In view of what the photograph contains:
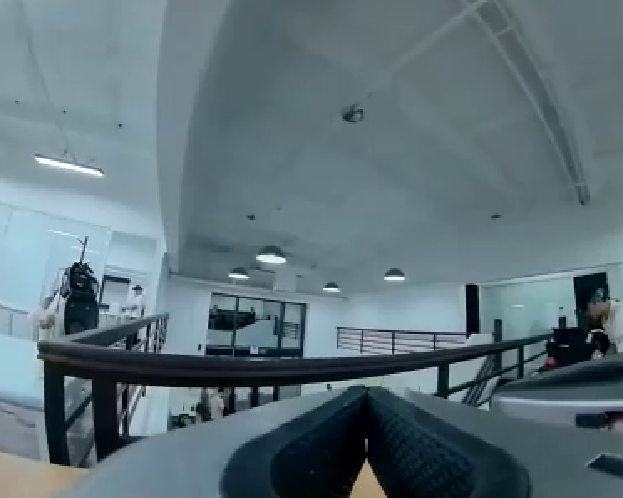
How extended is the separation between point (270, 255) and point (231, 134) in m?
2.016

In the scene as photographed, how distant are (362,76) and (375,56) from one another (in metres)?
0.274

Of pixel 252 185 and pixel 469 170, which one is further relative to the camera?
pixel 252 185

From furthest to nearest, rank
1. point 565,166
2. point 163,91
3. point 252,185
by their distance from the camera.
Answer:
point 252,185 → point 565,166 → point 163,91

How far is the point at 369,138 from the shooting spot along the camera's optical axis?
3.219 meters

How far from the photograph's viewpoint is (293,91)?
2683 mm

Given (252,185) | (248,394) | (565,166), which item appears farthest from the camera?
(248,394)

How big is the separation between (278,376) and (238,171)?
3.996m

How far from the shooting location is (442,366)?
44.88 inches

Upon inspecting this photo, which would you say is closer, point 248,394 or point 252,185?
point 252,185

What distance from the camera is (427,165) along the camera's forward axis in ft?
11.591

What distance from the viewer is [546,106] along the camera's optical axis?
6.116 feet

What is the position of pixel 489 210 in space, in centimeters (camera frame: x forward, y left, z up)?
(436.5, -362.0, 85.2)

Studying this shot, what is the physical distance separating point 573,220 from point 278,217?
621.7cm

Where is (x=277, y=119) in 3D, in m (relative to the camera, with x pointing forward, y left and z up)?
(3.125, 0.478, 1.649)

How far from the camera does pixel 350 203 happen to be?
190.88 inches

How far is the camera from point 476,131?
106.71 inches

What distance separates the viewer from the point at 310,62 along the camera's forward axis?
7.589ft

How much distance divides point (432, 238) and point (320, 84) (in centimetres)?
446.3

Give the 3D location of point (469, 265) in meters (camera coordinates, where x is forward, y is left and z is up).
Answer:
(4.997, -3.562, -0.359)

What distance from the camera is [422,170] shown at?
365.2cm

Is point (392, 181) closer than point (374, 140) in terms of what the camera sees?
No

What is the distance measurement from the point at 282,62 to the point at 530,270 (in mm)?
5702
